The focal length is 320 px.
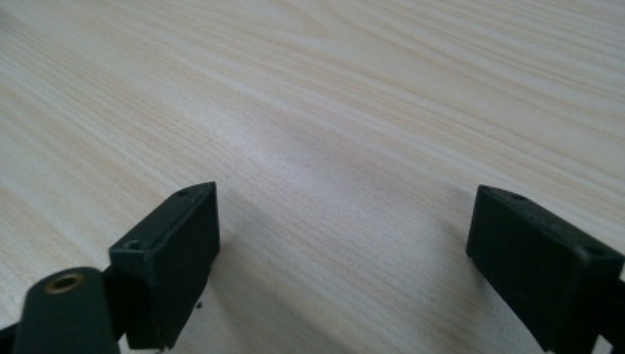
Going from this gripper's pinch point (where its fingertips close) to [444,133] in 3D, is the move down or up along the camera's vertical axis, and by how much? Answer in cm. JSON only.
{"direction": "up", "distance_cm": 2.4}

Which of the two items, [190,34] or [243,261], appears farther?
[190,34]

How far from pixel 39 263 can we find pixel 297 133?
0.096 m

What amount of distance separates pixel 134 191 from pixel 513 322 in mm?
130

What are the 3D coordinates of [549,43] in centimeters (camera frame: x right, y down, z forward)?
(11.3, -6.3, 15.1)

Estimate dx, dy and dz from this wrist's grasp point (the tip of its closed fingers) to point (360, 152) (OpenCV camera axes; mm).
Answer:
(10, -16, 10)

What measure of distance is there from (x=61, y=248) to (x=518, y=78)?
18.9cm

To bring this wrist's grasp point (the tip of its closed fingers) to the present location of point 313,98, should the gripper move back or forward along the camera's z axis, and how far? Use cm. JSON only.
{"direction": "forward", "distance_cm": 2.3}

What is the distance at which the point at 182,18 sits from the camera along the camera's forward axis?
161 millimetres

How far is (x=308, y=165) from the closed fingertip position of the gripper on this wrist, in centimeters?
1.6

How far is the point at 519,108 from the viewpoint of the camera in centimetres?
13.2

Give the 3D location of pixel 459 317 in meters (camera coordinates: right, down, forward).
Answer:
(0.043, 0.042, 0.094)

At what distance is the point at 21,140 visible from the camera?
0.125 metres

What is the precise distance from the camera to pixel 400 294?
0.319 feet

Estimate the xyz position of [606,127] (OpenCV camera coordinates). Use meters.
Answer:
(0.118, -0.020, 0.127)

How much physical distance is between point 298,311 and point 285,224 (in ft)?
0.091

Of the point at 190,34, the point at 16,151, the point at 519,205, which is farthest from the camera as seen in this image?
the point at 190,34

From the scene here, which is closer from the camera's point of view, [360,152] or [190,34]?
[360,152]

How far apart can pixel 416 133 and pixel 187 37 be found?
11.6 centimetres

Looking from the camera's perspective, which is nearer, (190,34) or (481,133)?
(481,133)

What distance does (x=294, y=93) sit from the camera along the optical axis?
0.136 meters

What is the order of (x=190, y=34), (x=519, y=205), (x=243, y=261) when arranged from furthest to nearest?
(x=190, y=34)
(x=243, y=261)
(x=519, y=205)

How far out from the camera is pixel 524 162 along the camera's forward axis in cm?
12.0

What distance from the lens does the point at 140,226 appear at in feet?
0.214

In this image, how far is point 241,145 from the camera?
12.3cm

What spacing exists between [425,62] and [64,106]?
0.158 metres

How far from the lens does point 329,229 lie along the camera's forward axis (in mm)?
108
